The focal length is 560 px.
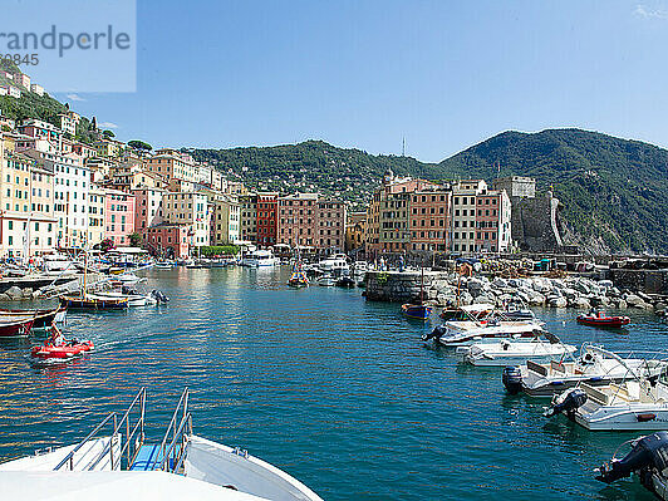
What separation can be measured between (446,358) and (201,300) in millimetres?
27540

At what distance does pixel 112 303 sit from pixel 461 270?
126 feet

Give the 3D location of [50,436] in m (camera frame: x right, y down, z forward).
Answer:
(-8.05, 5.28, 15.89)

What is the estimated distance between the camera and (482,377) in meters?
24.2

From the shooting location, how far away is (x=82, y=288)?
153 feet

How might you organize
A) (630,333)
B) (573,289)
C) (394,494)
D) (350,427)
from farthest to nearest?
1. (573,289)
2. (630,333)
3. (350,427)
4. (394,494)

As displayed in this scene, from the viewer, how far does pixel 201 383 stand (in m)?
22.0

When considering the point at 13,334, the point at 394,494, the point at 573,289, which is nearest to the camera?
the point at 394,494

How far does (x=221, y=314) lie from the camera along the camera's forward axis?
41.0m

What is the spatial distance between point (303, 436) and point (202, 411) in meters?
4.03

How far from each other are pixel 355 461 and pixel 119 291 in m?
40.2

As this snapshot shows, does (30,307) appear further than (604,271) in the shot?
No

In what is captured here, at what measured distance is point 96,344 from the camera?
2877 centimetres

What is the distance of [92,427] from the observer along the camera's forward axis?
16.7 metres

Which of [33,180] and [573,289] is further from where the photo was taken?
[33,180]

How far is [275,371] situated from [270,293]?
3327 centimetres

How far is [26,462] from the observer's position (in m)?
9.57

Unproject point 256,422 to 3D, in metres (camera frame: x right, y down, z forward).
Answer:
(-2.41, 5.37, 17.55)

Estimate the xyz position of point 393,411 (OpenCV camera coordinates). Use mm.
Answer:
(2002, 5403, 18991)

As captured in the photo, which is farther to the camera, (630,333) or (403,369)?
(630,333)

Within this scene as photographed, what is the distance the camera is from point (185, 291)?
55.5 metres

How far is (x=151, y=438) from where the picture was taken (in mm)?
15466

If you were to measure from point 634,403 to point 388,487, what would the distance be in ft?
30.1
